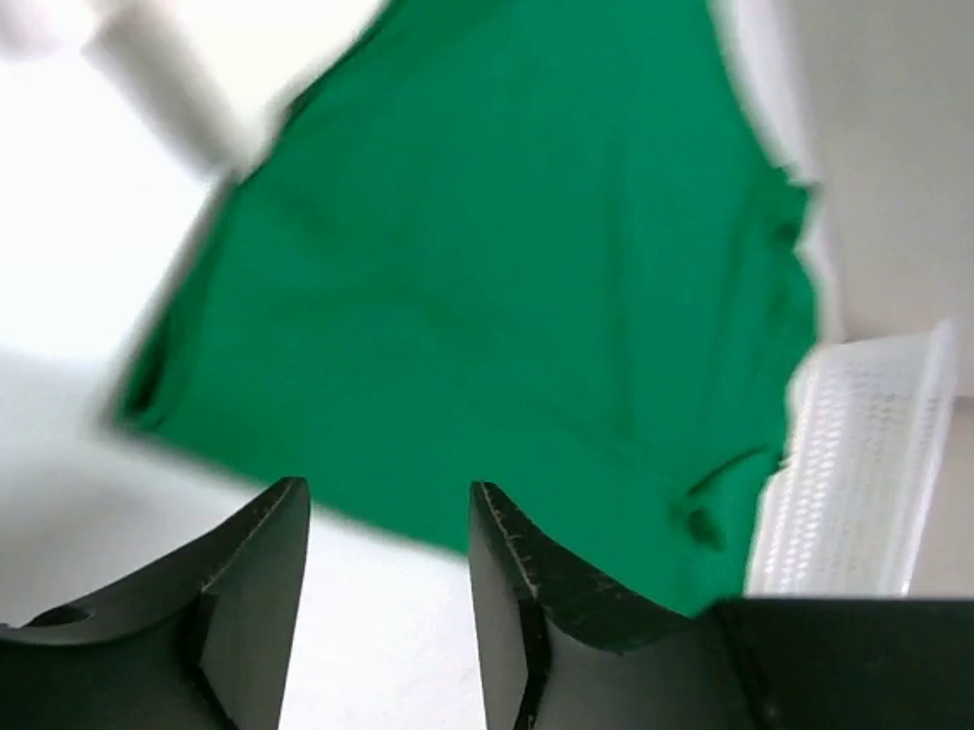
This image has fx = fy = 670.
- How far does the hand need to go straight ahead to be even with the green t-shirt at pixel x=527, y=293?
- About 152 mm.
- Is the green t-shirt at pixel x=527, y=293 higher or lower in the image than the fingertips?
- Higher.
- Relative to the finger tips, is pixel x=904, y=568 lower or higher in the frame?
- Lower.
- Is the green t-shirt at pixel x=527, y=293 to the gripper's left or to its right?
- Right.
